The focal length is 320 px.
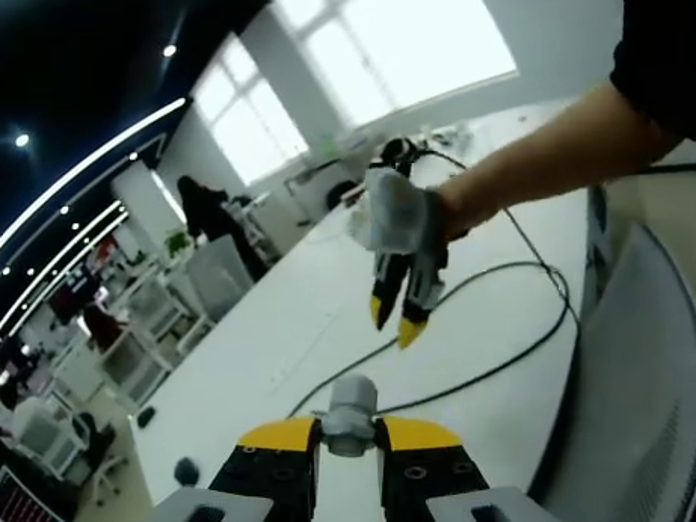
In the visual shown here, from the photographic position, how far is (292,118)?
2981 millimetres

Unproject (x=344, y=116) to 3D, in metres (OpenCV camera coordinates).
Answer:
(-0.026, -1.298, 2.678)

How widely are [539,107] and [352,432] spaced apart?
189.2cm

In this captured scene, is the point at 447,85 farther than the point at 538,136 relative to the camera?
Yes

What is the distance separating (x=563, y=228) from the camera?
0.605 meters

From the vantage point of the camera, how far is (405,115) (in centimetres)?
235.8

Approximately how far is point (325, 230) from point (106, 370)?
178.1cm

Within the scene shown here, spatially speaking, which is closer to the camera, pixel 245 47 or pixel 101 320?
pixel 101 320

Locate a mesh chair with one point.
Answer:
[634,408]

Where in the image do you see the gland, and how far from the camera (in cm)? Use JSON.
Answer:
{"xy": [351, 411], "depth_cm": 11.3}

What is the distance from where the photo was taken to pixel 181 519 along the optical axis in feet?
0.133

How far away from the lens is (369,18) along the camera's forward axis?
6.404 feet

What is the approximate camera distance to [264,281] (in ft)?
4.223

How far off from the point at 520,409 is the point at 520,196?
0.296m

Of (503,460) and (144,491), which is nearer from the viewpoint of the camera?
(503,460)

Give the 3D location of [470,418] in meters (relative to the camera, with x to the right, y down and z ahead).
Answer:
(0.179, 0.228, 0.402)

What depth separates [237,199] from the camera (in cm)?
338.1

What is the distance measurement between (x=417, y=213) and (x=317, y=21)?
2.741m

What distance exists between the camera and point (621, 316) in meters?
0.260
